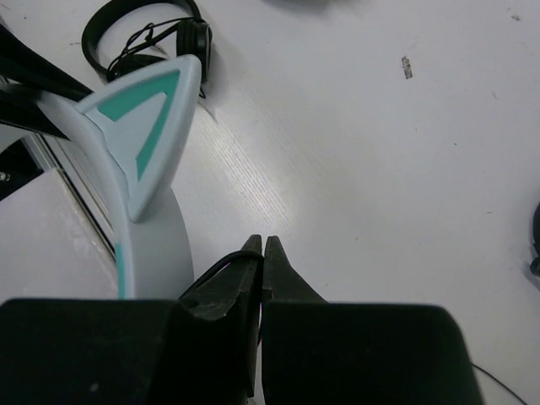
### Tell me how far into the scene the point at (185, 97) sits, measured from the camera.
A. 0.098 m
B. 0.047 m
A. 0.098 m

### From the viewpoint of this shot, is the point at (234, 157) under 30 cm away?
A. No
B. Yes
A. No

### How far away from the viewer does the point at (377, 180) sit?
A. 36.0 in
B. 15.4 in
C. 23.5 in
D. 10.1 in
B. 15.4 in

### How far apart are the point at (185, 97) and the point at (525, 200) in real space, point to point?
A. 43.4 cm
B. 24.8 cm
A. 43.4 cm

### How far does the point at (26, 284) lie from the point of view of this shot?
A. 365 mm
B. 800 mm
A. 365 mm

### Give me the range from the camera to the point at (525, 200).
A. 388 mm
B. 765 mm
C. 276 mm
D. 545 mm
A. 388 mm

